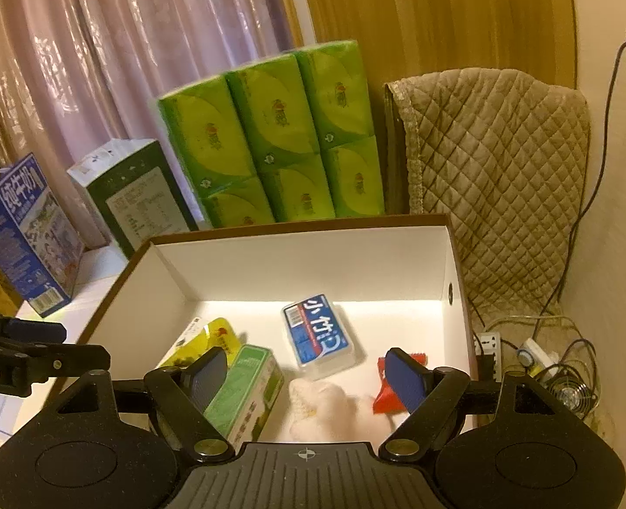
the point at column 255, row 246 camera depth (m)	0.34
the point at column 284, row 287 camera distance (m)	0.38
the point at column 443, row 358 distance from lens (m)	0.30
the point at column 298, row 292 observed depth (m)	0.38
the point at column 245, row 242 depth (from camera) (m)	0.34
the point at column 577, row 308 camera distance (m)	0.57
measured depth of the point at column 54, row 98 (m)	1.06
straight-line distance the point at column 245, row 242 to the point at column 255, row 246 (m)	0.01
